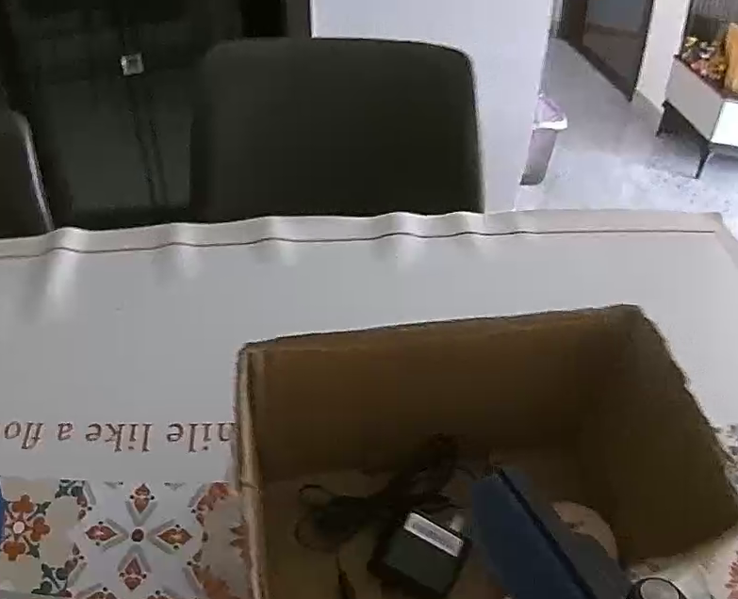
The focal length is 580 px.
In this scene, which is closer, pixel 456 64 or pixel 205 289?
pixel 205 289

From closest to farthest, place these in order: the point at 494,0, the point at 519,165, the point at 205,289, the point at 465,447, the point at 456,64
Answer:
1. the point at 465,447
2. the point at 205,289
3. the point at 456,64
4. the point at 494,0
5. the point at 519,165

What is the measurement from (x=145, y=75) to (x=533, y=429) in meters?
1.372

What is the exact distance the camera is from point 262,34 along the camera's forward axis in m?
1.311

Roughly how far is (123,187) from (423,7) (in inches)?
39.45

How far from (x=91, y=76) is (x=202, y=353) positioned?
121.7 centimetres

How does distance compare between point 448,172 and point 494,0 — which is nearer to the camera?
point 448,172

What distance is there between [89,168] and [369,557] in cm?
152.9

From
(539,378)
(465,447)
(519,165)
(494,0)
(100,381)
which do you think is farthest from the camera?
(519,165)

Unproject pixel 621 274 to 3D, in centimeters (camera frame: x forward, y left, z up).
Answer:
(58.1, -27.4, 2.7)

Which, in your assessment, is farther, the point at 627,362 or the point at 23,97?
the point at 23,97

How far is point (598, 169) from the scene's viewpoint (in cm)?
216.4

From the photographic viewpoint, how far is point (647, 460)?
0.312m

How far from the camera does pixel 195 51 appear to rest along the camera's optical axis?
1339mm

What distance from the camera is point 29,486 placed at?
36.2 centimetres

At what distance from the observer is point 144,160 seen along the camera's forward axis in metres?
1.540

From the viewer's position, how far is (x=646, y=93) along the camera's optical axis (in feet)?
8.317

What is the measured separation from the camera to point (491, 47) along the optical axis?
135.4cm

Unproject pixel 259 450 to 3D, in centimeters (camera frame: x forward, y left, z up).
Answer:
(34.3, 6.5, -9.3)

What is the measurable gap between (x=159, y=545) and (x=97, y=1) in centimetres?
134.6

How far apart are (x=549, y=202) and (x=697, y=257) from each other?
1.396 m

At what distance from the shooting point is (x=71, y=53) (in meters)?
1.265

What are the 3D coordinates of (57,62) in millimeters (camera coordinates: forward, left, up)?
(1271, 787, 639)
